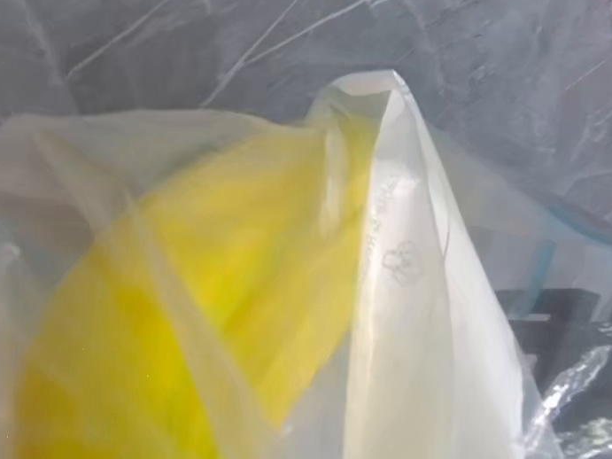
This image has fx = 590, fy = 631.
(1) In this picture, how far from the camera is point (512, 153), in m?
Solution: 0.376 metres.
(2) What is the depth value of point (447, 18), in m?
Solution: 0.331 metres.
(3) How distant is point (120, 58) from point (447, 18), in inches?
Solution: 7.2 inches.
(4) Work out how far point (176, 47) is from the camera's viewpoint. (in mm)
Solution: 251 millimetres.
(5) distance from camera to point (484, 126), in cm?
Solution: 35.8 centimetres.
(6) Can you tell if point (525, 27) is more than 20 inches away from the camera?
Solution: No.
